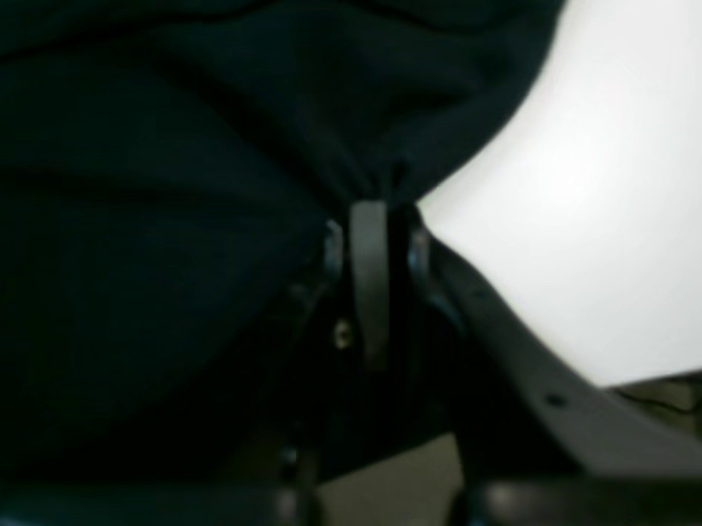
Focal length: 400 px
**Range to point x=338, y=54 (centimeters)?**
11.3 centimetres

**What distance is point x=94, y=286 from the camera at (centimeters)?**
11.7 centimetres

**How far does point x=87, y=283 lie from the point of view of this shot (centimeters)?**
11.8 centimetres

**Is point x=518, y=67 at less than 6 centimetres from the camera?**
No

**depth of point x=178, y=342
Answer in centimeters.**
11.3 centimetres

**does the camera sit more than 8 centimetres from point x=327, y=165**
Yes

